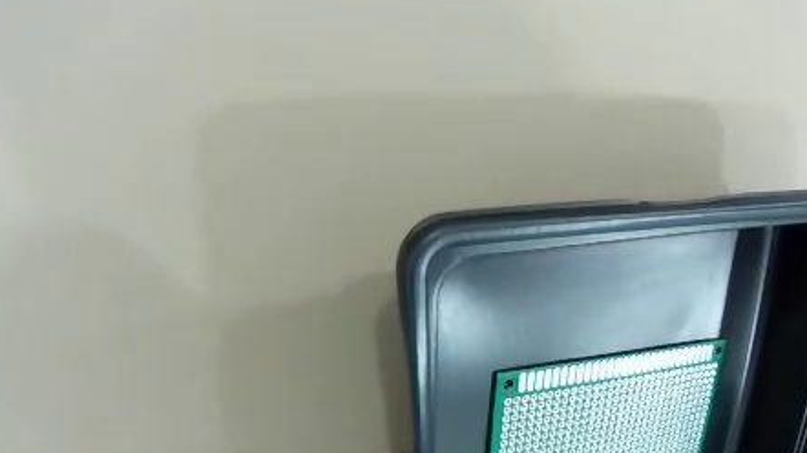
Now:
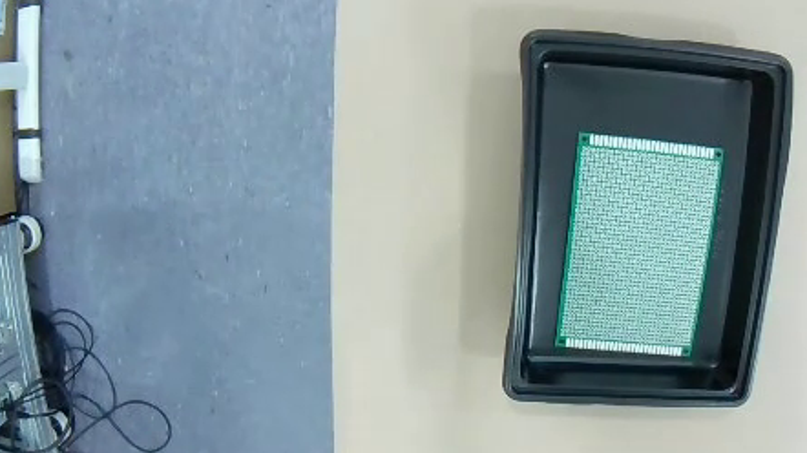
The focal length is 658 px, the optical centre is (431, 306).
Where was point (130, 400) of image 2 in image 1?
out of view
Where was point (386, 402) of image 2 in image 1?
out of view
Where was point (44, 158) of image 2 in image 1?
out of view
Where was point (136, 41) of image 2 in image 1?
out of view
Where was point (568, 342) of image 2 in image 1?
out of view
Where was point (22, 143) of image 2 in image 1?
out of view
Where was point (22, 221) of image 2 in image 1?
out of view
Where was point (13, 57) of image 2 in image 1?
out of view
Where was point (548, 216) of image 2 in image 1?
out of view
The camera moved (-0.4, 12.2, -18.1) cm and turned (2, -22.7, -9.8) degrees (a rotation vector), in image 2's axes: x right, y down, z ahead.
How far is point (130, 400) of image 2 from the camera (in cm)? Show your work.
In image 1: out of view, so can't triangulate
Depth by eye ≈ 146.3 cm
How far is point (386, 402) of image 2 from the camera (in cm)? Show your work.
In image 1: out of view, so can't triangulate
Depth by eye ≈ 39.3 cm
